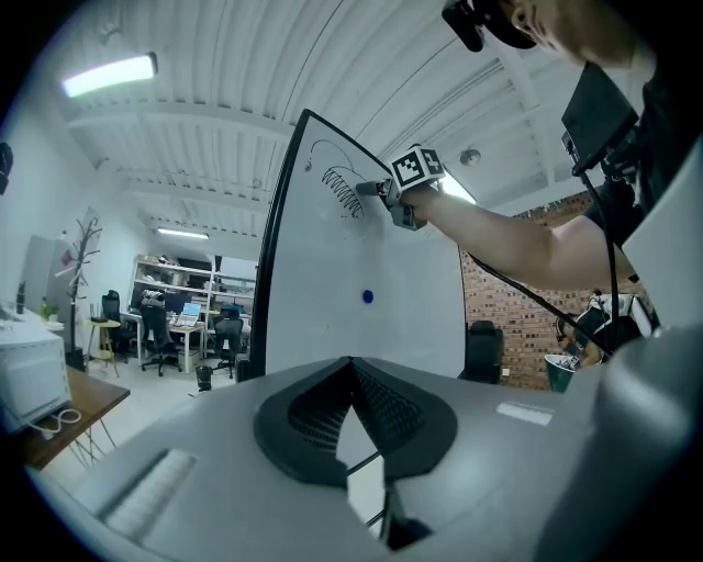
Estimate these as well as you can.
- which nearer the spot at (x=459, y=163) or the spot at (x=233, y=325): spot at (x=459, y=163)
- depth to the spot at (x=349, y=318) (feet): 1
- the spot at (x=201, y=283) camera depth (feet): 10
- sensor-to-spot at (x=317, y=176) distance (feet): 1
- depth to the spot at (x=220, y=339) (feet): 7
